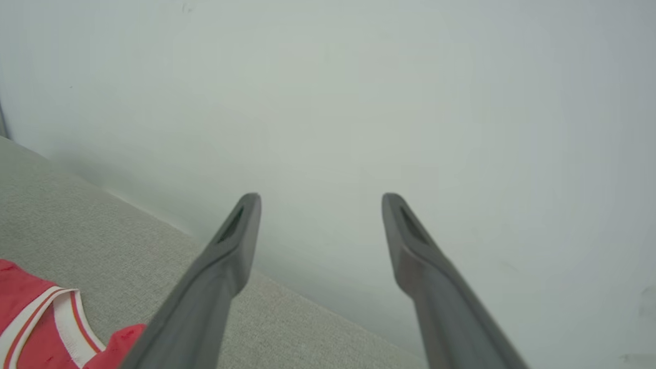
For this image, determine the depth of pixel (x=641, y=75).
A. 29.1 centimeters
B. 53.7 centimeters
A
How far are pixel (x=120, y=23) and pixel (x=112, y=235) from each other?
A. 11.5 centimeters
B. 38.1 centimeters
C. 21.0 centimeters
B
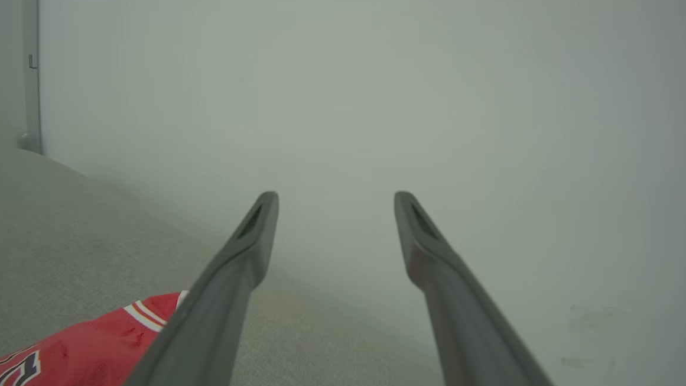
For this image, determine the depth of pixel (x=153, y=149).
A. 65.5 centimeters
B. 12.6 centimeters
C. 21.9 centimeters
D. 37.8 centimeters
A
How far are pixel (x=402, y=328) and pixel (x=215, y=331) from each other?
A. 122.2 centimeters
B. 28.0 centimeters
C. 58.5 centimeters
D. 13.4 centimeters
C
